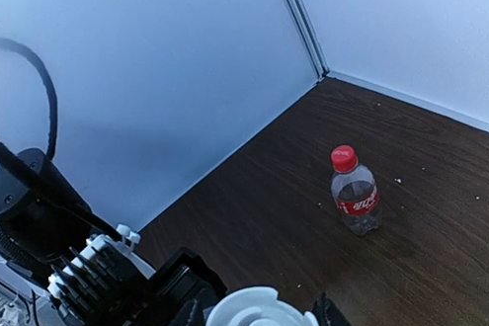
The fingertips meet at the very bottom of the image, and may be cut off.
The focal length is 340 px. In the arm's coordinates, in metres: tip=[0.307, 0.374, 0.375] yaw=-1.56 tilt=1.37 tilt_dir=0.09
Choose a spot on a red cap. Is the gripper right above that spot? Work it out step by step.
Red cap: pixel (343, 156)
Where the gripper would land: (258, 316)
Offset right in the picture ≈ 0.035 m
Offset up in the picture ≈ 0.265 m
Picture right, in the arm's axes = (cos(yaw), sin(yaw)) = (cos(-1.56), sin(-1.56)) = (0.011, -1.000)
Picture up, in the arm's axes = (-sin(yaw), cos(yaw)) = (1.000, 0.011)
Move = offset right × picture right + offset up × picture up = 0.035 × (0.011, -1.000) + 0.265 × (1.000, 0.011) = (0.265, -0.032) m
Goal = tip + move = (0.307, 0.374) + (0.265, -0.032) = (0.572, 0.342) m
Length of the move = √(0.265² + (-0.032)²) = 0.267 m
Lined up (within 0.02 m)? 0.267 ≥ 0.02, so no
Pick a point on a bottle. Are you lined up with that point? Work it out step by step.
Bottle: pixel (354, 189)
Where the gripper would land: (258, 316)
Offset right in the picture ≈ 0.035 m
Offset up in the picture ≈ 0.255 m
Picture right, in the arm's axes = (cos(yaw), sin(yaw)) = (cos(-1.56), sin(-1.56)) = (0.011, -1.000)
Picture up, in the arm's axes = (-sin(yaw), cos(yaw)) = (1.000, 0.011)
Move = offset right × picture right + offset up × picture up = 0.035 × (0.011, -1.000) + 0.255 × (1.000, 0.011) = (0.255, -0.032) m
Goal = tip + move = (0.307, 0.374) + (0.255, -0.032) = (0.562, 0.342) m
Length of the move = √(0.255² + (-0.032)²) = 0.257 m
Lined up (within 0.02 m)? 0.257 ≥ 0.02, so no
